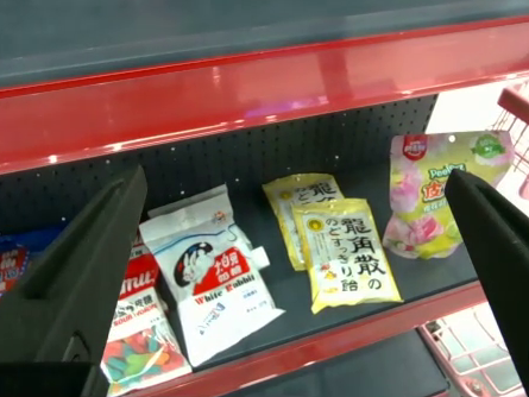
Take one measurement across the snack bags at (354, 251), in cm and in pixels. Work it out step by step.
Actual span ≈ 12.0 cm
Opposite edges: (306, 261), (381, 246)
Span in pixels = √((381 − 306)² + (261 − 246)²) = 76 px
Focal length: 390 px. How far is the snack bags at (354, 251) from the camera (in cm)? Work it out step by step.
Distance from the camera = focal length × actual span ÷ span in pixels = 390 × 12.0 ÷ 76 = 61.6 cm
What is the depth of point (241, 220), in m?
0.64
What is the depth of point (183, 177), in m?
0.63
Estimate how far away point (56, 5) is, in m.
0.26
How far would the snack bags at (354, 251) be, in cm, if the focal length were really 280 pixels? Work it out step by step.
Distance from the camera = focal length × actual span ÷ span in pixels = 280 × 12.0 ÷ 76 = 44.2 cm
